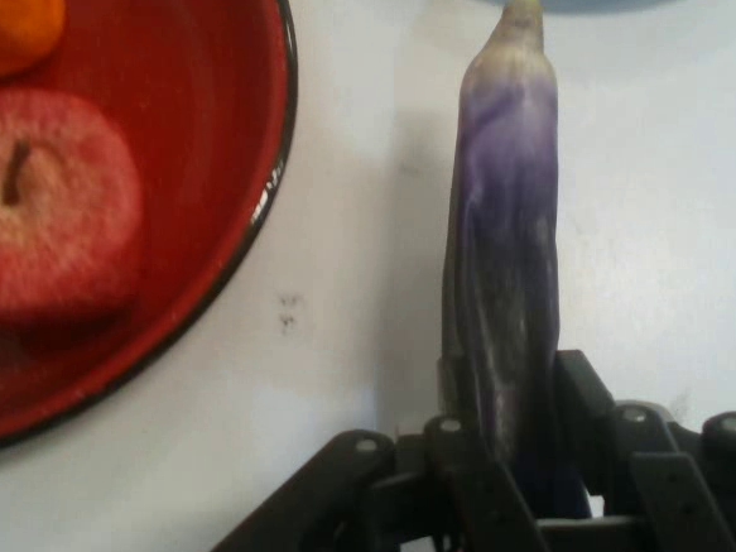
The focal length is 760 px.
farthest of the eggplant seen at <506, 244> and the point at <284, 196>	point at <284, 196>
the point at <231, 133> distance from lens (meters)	0.26
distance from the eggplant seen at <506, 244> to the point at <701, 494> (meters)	0.09
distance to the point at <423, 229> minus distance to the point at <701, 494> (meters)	0.17
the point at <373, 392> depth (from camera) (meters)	0.26
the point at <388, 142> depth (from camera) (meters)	0.28
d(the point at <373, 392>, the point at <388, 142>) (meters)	0.09
